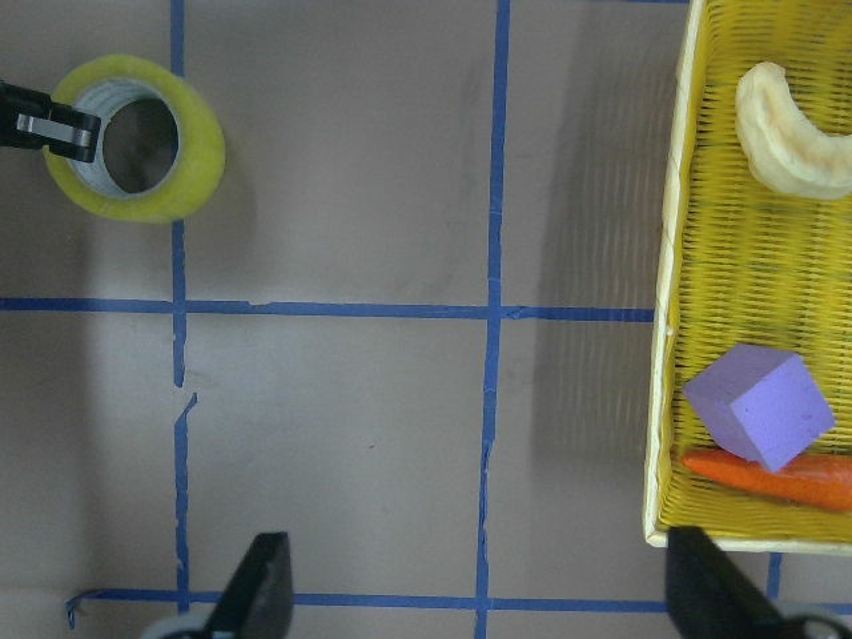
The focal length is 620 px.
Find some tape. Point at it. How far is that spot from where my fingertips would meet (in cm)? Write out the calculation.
Where the fingertips would meet: at (474, 544), depth ≈ 16.0 cm
Tape: at (108, 83), depth ≈ 42.0 cm
Ahead = object depth - fingertip depth = 42.0 - 16.0 = 26.0 cm
Right of the fingertips ≈ -23.0 cm
Down from the fingertips ≈ -22.1 cm
Straight-line distance = √(ahead² + right² + down²) = √(26.0² + (-23.0)² + (-22.1)²) = 41.2 cm
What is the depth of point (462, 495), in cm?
49.5
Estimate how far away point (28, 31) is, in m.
0.459
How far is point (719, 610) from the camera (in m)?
0.118
